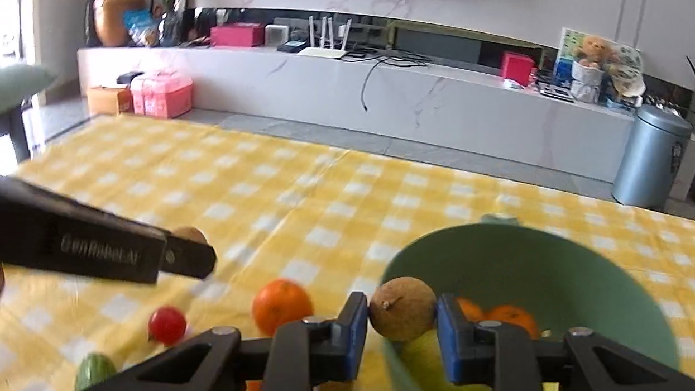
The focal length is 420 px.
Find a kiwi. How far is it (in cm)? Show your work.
Pixel: (402, 305)
Edges: (400, 341), (403, 278)
Apparent size = √((403 − 400)² + (341 − 278)²) = 63 px
Real size ≈ 2.2 cm
Distance = focal length × real size ÷ apparent size = 420 × 2.2 ÷ 63 = 14.7 cm
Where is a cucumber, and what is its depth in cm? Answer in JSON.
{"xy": [95, 368], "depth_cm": 19.5}
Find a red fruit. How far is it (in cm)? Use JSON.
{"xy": [166, 323], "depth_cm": 25.9}
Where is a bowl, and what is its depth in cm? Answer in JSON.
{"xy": [492, 265], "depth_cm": 31.4}
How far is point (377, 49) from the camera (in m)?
1.873
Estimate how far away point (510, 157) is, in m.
1.747
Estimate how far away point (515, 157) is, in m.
1.743
